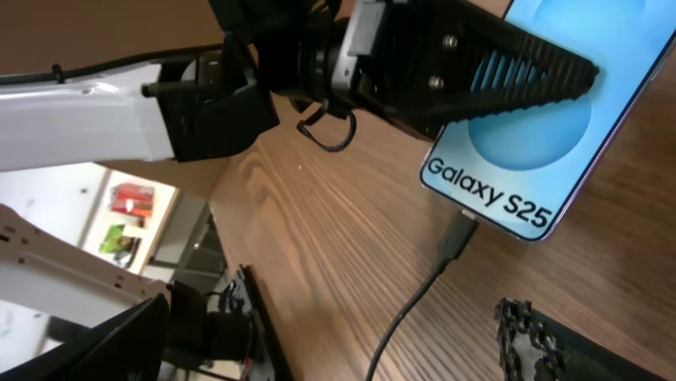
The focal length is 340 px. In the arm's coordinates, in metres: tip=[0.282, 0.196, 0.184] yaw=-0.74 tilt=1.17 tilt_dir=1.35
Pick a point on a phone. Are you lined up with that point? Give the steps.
Phone: at (510, 160)
Where the gripper would land, going straight down: (580, 348)
Error right in the image ≈ 0.028 m, ignoring height (the point only appears left of the landing spot because of the viewpoint)
Error up in the image ≈ 0.074 m
Image right, in the arm's axes = (cos(yaw), sin(yaw)) = (cos(-0.74), sin(-0.74)) = (0.738, -0.674)
Image up, in the arm's axes = (-sin(yaw), cos(yaw)) = (0.674, 0.738)
Move = error right · image right + error up · image up = 0.028 · (0.738, -0.674) + 0.074 · (0.674, 0.738) = (0.071, 0.036) m
New position = tip + move = (0.282, 0.196) + (0.071, 0.036) = (0.353, 0.232) m
Length of the move = √(0.071² + 0.036²) = 0.080 m
Lined up (within 0.02 m)? 0.080 ≥ 0.02, so no
